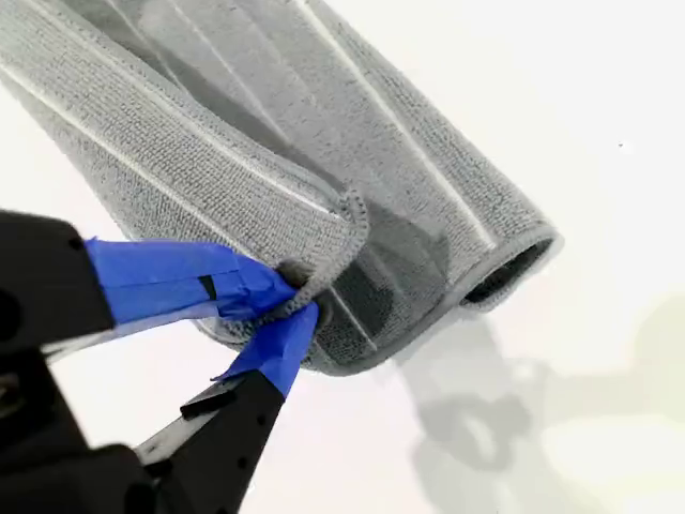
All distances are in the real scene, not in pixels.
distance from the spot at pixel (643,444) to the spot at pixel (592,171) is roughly 98mm
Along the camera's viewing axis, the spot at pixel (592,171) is 166mm out.
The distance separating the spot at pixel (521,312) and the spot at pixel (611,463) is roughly 62mm.
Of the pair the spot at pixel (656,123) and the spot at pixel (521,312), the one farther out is the spot at pixel (521,312).
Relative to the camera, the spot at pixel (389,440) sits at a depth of 228mm.
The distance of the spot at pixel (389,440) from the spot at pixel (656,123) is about 168mm.
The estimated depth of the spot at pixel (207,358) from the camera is 293mm.
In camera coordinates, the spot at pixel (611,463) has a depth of 178mm.
